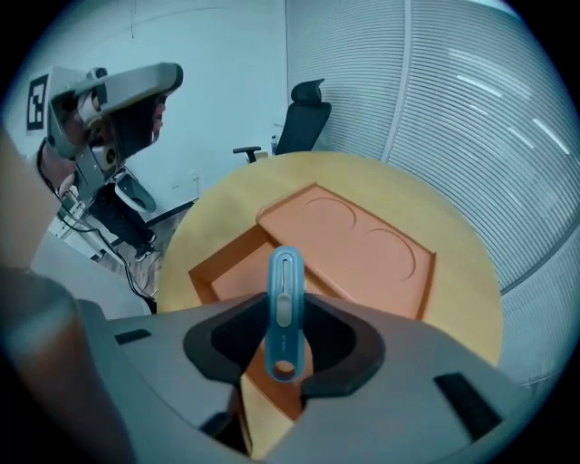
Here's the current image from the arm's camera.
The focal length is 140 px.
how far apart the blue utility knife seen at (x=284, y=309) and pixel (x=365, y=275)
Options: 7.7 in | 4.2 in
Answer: 4.2 in
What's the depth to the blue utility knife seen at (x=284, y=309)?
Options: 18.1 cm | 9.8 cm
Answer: 9.8 cm
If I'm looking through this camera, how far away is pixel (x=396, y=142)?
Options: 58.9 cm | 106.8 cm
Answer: 58.9 cm
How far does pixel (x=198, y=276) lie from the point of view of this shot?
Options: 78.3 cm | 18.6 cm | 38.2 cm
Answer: 18.6 cm
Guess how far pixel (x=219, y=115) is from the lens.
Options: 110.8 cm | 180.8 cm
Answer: 110.8 cm
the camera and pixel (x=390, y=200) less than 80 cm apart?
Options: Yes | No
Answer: Yes
